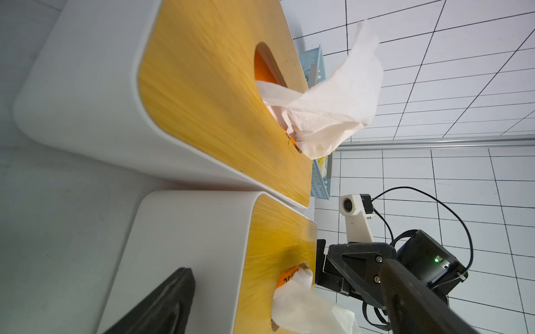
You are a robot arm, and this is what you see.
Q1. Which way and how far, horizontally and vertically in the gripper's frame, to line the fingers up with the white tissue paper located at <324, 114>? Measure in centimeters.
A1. 3.0 cm to the right and 6.2 cm up

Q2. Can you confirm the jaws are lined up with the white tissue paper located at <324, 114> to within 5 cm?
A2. nope

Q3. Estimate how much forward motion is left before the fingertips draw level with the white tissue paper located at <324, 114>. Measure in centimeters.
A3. 6.0 cm

